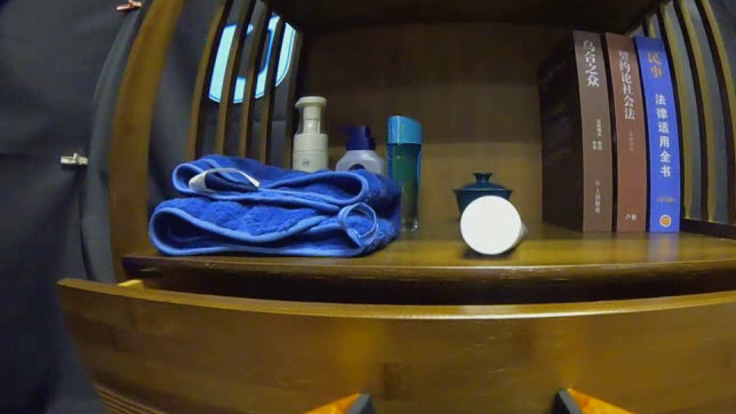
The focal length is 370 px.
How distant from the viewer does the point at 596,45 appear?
13.16 inches

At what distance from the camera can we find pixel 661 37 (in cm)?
33.1

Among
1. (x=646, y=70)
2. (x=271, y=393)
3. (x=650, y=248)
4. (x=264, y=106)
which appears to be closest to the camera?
(x=271, y=393)

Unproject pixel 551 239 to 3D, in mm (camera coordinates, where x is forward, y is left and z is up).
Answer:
(289, -154, -30)

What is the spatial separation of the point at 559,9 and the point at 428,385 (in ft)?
1.897

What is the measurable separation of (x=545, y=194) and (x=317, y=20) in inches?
18.85

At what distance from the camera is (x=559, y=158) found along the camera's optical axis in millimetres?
424

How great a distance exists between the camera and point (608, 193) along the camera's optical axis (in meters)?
0.339

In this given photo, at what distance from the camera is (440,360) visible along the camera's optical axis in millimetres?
134

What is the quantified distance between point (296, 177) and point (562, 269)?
0.654 ft

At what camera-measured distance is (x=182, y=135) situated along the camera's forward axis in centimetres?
99.8

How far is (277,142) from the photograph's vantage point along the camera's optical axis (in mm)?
539

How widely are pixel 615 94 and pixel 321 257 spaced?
35.7 cm

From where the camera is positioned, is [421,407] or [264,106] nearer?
[421,407]

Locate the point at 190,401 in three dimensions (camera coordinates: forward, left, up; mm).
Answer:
(166, 109, -116)

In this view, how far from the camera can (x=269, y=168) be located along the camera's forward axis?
36.9 centimetres

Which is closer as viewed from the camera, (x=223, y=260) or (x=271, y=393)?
(x=271, y=393)

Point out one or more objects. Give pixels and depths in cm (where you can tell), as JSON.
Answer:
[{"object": "countertop", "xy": [616, 254]}, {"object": "white pump bottle", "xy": [309, 136], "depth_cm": 44.9}, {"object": "blue bottle", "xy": [404, 164], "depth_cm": 41.6}, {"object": "dark lidded cup", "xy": [482, 190]}, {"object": "folded blue towel", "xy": [274, 212], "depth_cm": 25.0}, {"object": "small bottle", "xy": [359, 150], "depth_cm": 45.8}]
